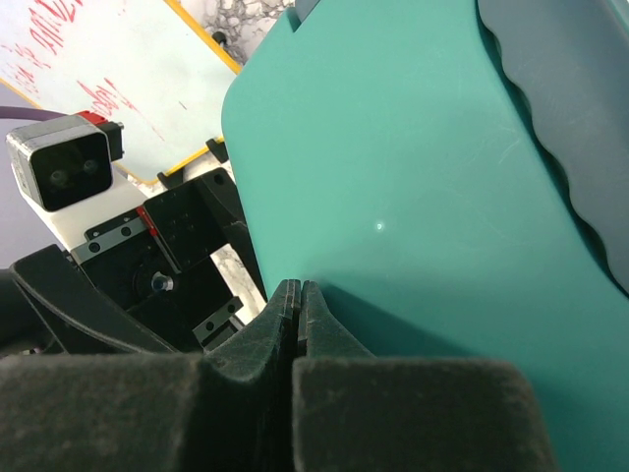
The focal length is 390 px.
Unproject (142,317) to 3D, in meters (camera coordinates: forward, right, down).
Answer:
(0.216, -0.098, 0.044)

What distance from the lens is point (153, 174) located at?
22.75 inches

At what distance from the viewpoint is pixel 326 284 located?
146mm

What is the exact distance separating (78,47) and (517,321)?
1.587 feet

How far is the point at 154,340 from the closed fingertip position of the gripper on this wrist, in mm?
79

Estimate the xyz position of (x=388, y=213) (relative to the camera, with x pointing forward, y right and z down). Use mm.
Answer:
(125, 23, -8)

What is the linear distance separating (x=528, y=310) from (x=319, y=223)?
78 millimetres

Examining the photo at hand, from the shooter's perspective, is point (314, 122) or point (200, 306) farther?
point (200, 306)

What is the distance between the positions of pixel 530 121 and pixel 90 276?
217mm

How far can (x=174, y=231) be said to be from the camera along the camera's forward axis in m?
0.239

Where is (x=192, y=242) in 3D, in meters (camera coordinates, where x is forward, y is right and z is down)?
(0.245, -0.080, 0.002)

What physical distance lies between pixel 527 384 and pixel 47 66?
0.575 meters

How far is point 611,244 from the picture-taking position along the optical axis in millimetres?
82

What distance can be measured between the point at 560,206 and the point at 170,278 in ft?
0.707

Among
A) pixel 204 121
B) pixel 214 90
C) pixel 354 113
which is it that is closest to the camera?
pixel 354 113

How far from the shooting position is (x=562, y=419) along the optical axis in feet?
0.292

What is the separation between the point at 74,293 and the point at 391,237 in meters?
0.150

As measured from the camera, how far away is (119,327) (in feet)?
0.577

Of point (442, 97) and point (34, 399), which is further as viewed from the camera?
point (442, 97)

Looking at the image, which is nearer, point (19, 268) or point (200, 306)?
point (19, 268)

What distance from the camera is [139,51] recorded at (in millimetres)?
374

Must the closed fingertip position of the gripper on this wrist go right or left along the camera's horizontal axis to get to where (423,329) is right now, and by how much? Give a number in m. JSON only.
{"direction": "right", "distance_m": 0.037}

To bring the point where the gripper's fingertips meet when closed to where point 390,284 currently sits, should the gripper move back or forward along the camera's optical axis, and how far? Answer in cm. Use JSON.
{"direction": "back", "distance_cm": 2.5}

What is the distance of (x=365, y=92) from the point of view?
12.9 cm

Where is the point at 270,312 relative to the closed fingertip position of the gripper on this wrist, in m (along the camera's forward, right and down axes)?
(-0.042, -0.007, 0.001)

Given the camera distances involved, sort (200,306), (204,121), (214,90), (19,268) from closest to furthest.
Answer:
(19,268), (200,306), (214,90), (204,121)

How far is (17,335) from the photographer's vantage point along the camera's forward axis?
0.224 metres
